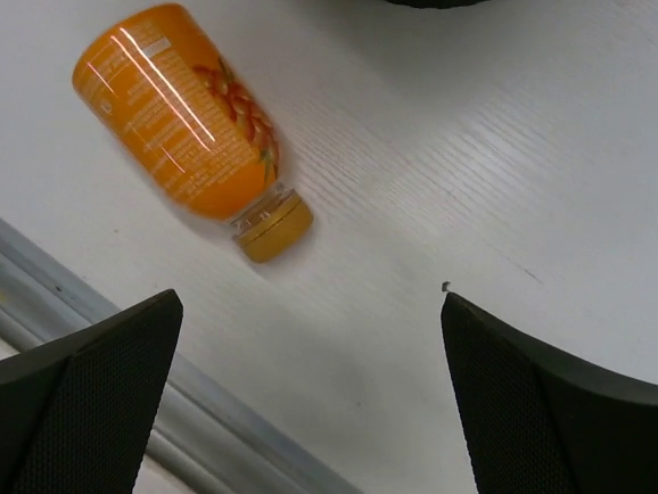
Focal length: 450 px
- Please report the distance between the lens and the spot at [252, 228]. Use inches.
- 8.3 inches, roughly.
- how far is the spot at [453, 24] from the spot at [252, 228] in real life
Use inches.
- My estimate is 6.0 inches.
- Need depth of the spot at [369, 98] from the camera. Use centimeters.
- 24.1 centimeters, roughly.
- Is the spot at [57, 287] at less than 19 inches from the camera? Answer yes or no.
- Yes.
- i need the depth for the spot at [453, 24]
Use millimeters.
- Roughly 236 millimeters.
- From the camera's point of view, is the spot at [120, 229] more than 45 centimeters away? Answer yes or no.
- No.
